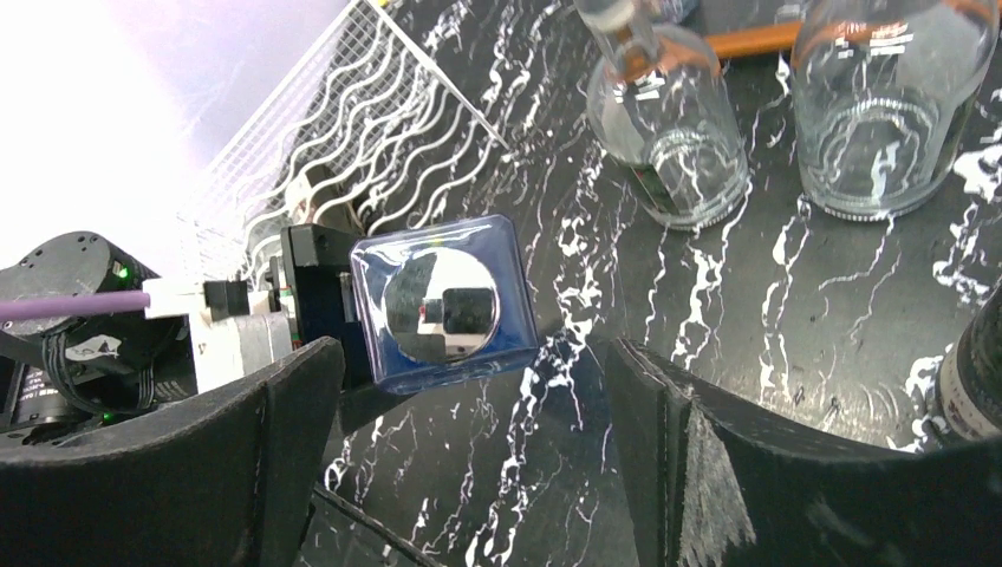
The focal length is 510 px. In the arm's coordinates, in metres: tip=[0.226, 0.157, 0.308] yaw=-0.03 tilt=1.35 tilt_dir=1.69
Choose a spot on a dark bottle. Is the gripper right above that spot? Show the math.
Dark bottle: pixel (969, 380)
Going straight down, the gripper lands at: (704, 451)
Gap right in the image ≈ 0.139 m
Gap up in the image ≈ 0.006 m
Image right, in the arm's axes = (cos(yaw), sin(yaw)) = (cos(-0.03), sin(-0.03)) = (1.000, -0.030)
Image up, in the arm's axes = (-sin(yaw), cos(yaw)) = (0.030, 1.000)
Move = gap right × image right + gap up × image up = 0.139 × (1.000, -0.030) + 0.006 × (0.030, 1.000) = (0.139, 0.002) m
New position = tip + move = (0.226, 0.157) + (0.139, 0.002) = (0.365, 0.159) m
Distance to move = √(0.139² + 0.002²) = 0.139 m
Lined up (within 0.02 m)? 0.139 ≥ 0.02, so no
